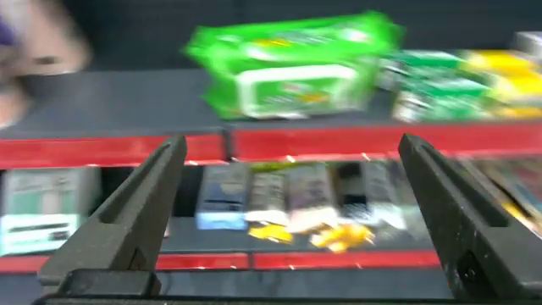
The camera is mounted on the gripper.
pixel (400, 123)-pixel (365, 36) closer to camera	pixel (365, 36)
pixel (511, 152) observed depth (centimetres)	34.3
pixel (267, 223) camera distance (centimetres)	67.0
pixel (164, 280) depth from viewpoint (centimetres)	95.3
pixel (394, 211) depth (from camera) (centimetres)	59.7
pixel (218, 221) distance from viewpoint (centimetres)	67.0
